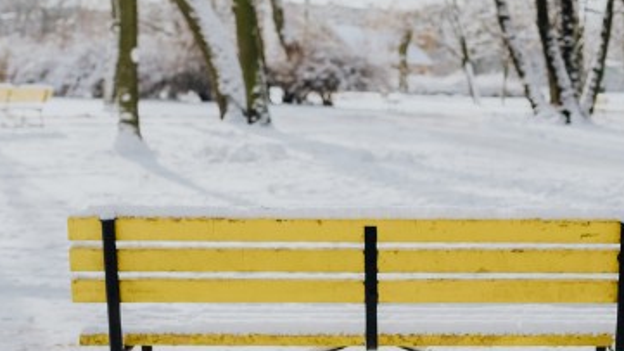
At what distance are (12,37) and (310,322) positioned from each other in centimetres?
5122

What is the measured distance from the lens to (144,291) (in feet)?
13.0

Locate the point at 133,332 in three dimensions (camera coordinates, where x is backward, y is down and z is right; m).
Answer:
(-4.04, 0.60, -0.67)

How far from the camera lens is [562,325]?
384 centimetres

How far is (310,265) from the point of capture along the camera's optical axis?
12.7 feet

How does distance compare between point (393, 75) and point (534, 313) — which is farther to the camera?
point (393, 75)

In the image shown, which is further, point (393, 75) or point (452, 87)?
point (452, 87)

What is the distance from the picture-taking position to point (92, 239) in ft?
13.0

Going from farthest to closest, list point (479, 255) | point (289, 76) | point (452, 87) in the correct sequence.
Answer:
point (452, 87) → point (289, 76) → point (479, 255)

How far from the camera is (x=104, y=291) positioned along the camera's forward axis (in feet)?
13.3

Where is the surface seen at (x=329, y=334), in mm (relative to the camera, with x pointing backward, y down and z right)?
(-3898, 603, 69)

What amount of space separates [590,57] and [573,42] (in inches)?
1675

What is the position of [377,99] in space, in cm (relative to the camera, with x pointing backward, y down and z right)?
(-4765, -355, 308)

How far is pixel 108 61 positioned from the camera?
1666 inches

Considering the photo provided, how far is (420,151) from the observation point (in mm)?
16686

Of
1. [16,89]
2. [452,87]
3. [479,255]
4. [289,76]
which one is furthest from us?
[452,87]

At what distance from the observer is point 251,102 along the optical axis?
67.7ft

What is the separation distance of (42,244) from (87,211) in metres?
5.00

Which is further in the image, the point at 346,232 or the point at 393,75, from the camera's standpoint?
the point at 393,75

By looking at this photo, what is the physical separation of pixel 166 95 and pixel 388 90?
353 inches

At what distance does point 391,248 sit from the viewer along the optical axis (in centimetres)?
384

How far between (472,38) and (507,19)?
109 ft

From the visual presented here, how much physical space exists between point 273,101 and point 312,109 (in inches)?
308
